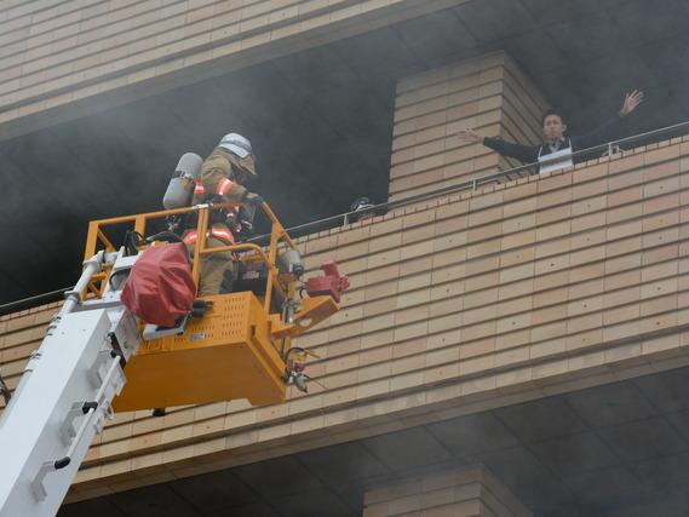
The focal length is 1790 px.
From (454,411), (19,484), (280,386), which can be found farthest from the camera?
(454,411)

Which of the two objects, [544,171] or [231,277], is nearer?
[231,277]

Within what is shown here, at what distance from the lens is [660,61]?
69.9 ft

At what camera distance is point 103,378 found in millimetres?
13079

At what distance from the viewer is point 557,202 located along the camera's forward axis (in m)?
17.8

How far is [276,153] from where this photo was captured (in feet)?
77.0

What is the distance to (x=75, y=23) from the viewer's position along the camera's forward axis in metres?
22.8

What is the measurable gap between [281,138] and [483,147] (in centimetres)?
388

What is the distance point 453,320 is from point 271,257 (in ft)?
10.8

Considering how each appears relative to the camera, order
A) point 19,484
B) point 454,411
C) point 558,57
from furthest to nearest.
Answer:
point 558,57
point 454,411
point 19,484

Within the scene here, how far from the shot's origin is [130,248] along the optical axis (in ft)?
46.9

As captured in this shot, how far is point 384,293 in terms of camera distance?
18395mm

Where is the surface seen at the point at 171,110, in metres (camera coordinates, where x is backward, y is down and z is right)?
(-22.64, -1.87, -2.19)

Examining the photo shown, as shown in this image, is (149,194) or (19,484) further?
(149,194)

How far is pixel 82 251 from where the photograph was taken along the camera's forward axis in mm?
26624

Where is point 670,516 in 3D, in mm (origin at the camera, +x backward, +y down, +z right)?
(-19797, 2844, 3592)

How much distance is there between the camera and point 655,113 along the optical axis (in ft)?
74.0

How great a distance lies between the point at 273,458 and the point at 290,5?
18.6ft

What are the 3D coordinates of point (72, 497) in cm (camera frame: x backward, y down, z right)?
(-1946, 259, -296)

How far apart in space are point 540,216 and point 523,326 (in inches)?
49.5

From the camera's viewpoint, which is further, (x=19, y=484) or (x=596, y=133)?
(x=596, y=133)

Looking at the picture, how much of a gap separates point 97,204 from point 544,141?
715cm

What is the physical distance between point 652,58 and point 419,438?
19.7ft
